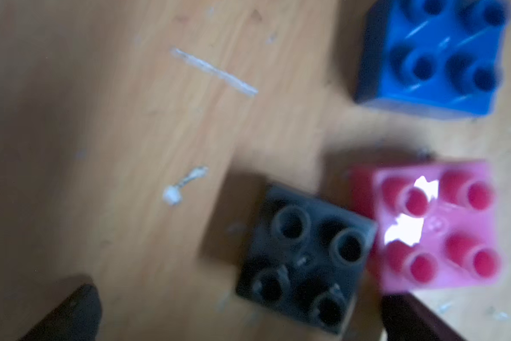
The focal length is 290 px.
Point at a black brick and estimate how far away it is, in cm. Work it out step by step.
Position in the image: (303, 257)
Edge pixels: (249, 240), (362, 278)
Apparent span = √((362 − 249)² + (278 − 240)²) = 119 px
Physical span ≈ 3.1 cm
Depth = focal length × physical span / apparent span = 290 × 3.1 / 119 = 7.6 cm
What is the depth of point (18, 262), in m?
0.096
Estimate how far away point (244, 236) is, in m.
0.096
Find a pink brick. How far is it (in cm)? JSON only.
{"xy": [437, 226], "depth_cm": 8.0}
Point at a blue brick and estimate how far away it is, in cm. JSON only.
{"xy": [432, 47], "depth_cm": 8.0}
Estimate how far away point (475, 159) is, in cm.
9.7
